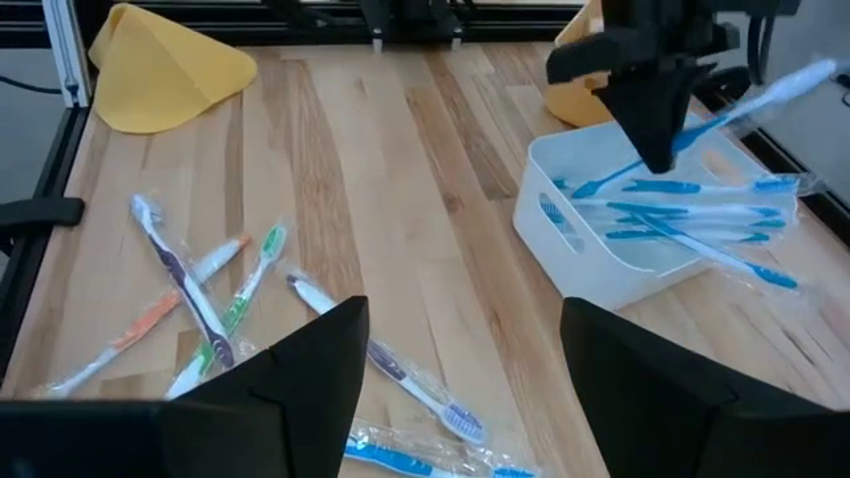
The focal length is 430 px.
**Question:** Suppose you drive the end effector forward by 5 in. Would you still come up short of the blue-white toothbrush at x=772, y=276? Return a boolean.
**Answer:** true

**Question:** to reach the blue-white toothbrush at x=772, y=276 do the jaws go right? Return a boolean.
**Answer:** true

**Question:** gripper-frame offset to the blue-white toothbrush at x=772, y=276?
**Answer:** right: 9.0 in / down: 2.8 in / forward: 6.8 in

